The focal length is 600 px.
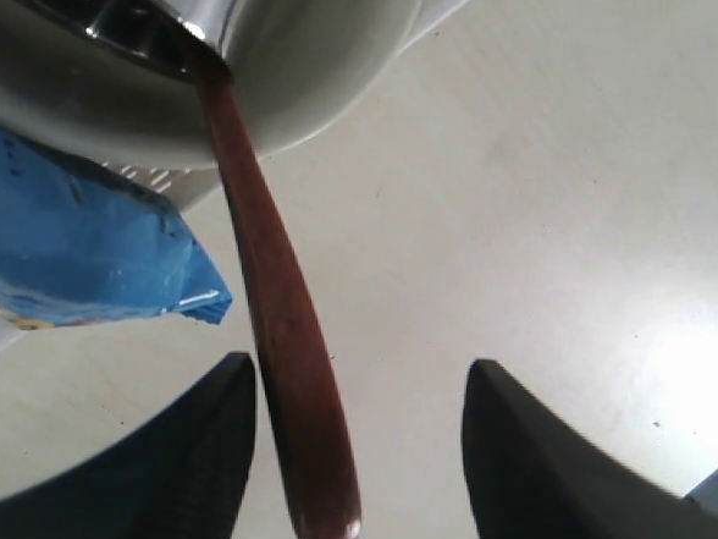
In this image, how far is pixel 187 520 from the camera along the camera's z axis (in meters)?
0.079

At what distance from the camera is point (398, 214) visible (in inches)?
11.01

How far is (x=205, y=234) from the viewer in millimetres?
253

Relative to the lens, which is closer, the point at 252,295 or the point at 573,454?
the point at 573,454

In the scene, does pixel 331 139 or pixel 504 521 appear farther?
pixel 331 139

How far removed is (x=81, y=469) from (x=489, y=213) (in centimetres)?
24.8

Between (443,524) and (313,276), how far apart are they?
22.4 centimetres

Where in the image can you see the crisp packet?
(67,249)

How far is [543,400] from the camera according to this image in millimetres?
382

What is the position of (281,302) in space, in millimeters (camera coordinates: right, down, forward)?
(-15, 6, 117)

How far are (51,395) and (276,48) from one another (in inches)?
8.01

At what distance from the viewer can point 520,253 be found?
0.316 metres

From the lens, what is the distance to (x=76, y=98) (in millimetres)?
125

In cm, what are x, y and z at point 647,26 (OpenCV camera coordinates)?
(13.1, -11.0, 27.5)

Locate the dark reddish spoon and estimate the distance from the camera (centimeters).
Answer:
[283,346], 11.6 centimeters

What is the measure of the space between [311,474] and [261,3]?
99 millimetres

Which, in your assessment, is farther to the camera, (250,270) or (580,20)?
(580,20)

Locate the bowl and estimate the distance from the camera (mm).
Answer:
(310, 64), 139 mm

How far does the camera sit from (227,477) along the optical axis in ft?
0.330

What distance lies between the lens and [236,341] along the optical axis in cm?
28.5
